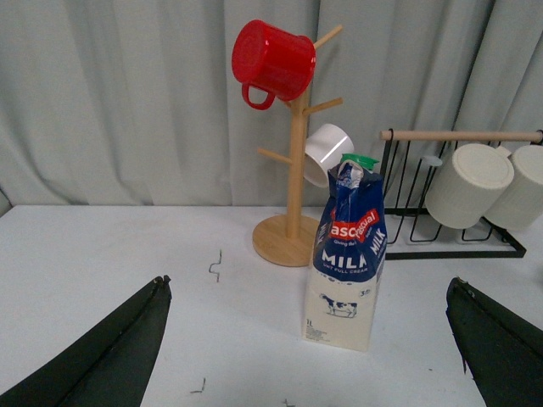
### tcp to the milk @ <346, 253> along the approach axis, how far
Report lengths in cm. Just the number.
16.1

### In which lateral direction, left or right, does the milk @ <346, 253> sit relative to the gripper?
right

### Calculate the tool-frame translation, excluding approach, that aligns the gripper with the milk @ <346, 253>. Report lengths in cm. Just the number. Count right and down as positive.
(5.8, 11.4)

